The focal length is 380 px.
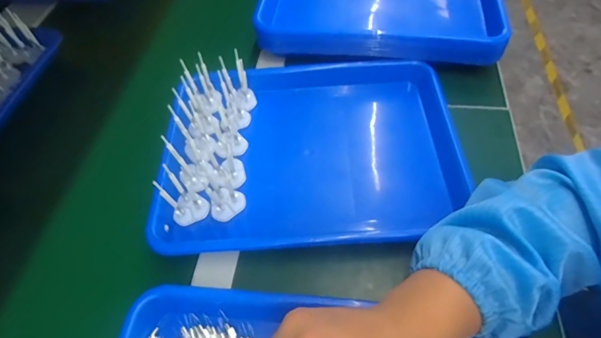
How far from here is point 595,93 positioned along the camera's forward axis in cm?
137.4

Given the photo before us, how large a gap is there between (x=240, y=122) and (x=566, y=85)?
145.4cm

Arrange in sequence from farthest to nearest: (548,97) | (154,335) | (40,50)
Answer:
(548,97) > (40,50) > (154,335)

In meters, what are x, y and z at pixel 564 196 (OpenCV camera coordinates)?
(0.217, 0.023, 0.307)

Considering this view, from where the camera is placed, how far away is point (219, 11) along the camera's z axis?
75.6 cm

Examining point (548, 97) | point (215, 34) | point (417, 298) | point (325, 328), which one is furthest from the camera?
point (548, 97)

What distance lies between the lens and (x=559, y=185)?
314mm

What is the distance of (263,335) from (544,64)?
1.583 metres

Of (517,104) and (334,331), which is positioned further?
(517,104)

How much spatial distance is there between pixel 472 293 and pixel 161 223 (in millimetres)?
294

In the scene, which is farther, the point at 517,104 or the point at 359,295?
the point at 517,104

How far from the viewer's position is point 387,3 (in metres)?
0.571

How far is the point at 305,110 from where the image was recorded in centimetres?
47.7

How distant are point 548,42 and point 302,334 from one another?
1744mm

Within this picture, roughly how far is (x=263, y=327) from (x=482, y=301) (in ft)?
0.596

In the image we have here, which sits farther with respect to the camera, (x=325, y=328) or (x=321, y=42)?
(x=321, y=42)

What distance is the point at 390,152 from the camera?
443 mm

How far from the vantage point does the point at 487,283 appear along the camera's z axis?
0.266 metres

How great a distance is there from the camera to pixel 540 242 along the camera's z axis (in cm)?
27.8

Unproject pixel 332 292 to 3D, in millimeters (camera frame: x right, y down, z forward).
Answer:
(31, 120, 373)

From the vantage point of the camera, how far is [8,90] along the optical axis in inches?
20.73

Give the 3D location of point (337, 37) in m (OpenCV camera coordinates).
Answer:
(0.049, -0.173, 0.489)

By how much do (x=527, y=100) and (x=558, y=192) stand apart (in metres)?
1.257
